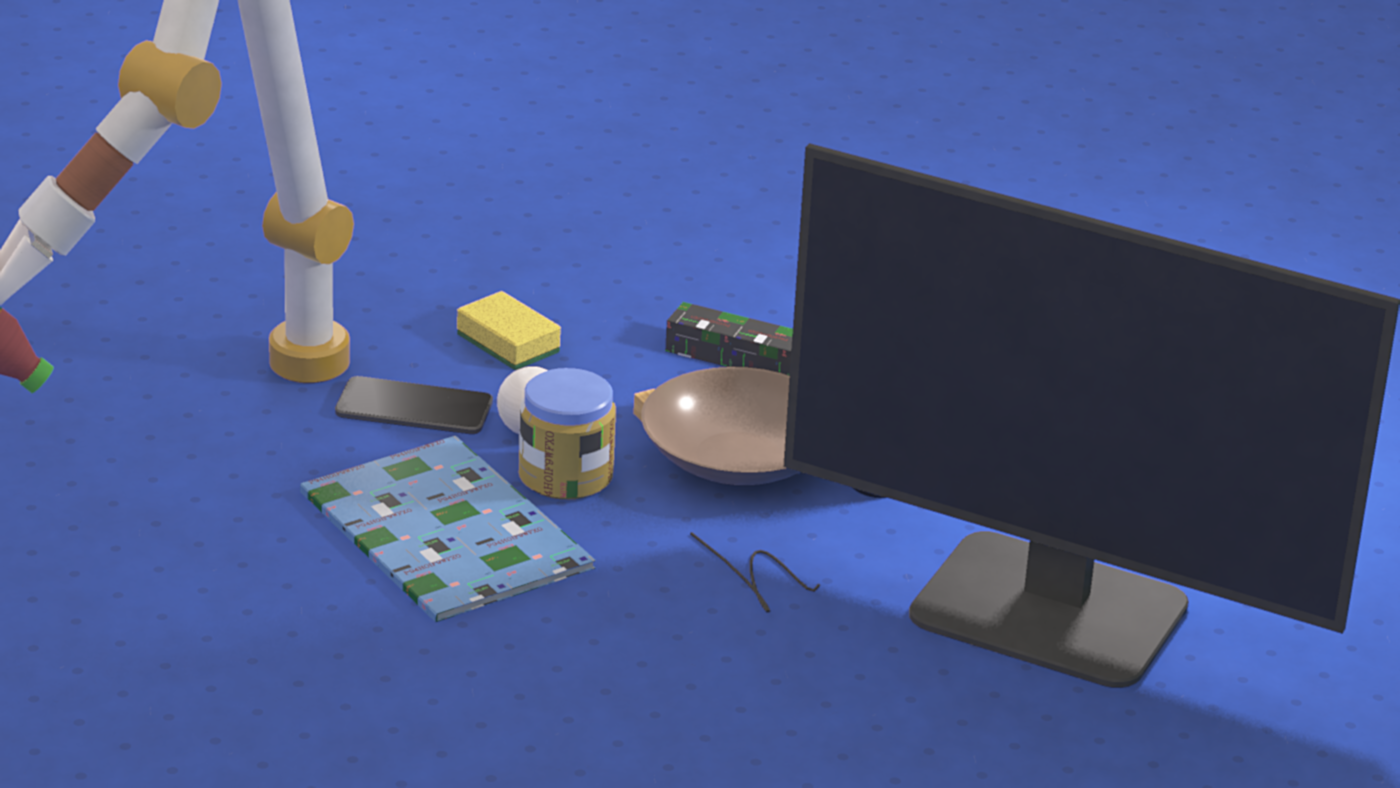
What's the as-the-crow-flies distance from the jar located at column 567, row 434 to the monitor located at column 1082, row 412? Report lengths in metres.
0.50 m.
Please tell me the depth of the book located at column 447, row 528 as seen from the camera. Report lengths in metres.
3.36 m.
How distant is the book located at column 447, row 528 from pixel column 1188, row 408? Report lengths in metres.
0.70 m.
What's the distance from my viewpoint to pixel column 1188, row 408? Report lengths in metres.
3.14 m.
In this picture, how far from the camera is the monitor located at column 1082, row 412? Report lengths in metres.
3.19 m.
What's the z-distance of the jar located at column 567, row 434 from the camera? Report lengths in metres.
3.39 m.
Which one is closer to the lens, pixel column 204, row 666 or pixel column 695, row 316, in this image?
Pixel column 204, row 666.
For my depth test, please say which of pixel column 677, row 736 and pixel column 846, row 63 is the farther object.
Pixel column 846, row 63.
